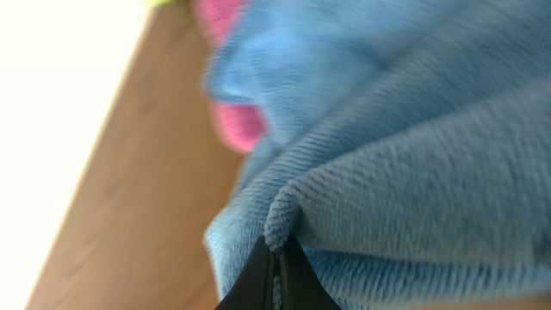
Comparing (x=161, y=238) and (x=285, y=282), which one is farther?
(x=161, y=238)

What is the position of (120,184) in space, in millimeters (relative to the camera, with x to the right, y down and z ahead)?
(-190, 39, 347)

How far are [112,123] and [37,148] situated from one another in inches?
4.92

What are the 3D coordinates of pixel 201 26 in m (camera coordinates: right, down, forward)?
(-0.065, -0.117, 0.256)

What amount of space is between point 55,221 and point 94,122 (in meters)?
0.26

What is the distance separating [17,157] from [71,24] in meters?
0.23

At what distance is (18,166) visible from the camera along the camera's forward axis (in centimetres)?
41.2

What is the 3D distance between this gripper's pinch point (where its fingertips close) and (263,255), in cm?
2.0

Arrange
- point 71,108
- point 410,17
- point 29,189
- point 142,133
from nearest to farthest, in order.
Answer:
point 410,17, point 142,133, point 71,108, point 29,189

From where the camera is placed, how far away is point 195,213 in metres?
0.23

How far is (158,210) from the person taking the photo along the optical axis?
27.7cm

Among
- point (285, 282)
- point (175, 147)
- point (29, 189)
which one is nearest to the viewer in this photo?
point (285, 282)

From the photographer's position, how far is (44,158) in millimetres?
421

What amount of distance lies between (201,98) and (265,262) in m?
0.20

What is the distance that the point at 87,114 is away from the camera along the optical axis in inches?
15.65

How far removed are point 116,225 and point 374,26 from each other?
356 millimetres

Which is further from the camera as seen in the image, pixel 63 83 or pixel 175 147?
pixel 63 83

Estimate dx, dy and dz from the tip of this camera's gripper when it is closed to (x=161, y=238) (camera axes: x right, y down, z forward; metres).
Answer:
(-0.108, 0.047, 0.174)

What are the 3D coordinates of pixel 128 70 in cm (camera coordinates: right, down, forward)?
(-19.2, -11.1, 36.9)

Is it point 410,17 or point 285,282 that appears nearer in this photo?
point 285,282

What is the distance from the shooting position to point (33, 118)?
1.216 ft

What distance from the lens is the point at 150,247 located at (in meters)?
0.28

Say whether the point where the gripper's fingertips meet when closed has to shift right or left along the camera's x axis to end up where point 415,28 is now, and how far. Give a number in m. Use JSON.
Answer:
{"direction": "right", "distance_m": 0.062}

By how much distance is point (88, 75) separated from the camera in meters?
0.36

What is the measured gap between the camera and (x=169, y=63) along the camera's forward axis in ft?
0.96

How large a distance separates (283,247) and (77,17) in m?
0.36

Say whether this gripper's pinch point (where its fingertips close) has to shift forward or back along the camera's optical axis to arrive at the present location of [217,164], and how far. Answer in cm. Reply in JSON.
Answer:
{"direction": "forward", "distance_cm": 12.6}
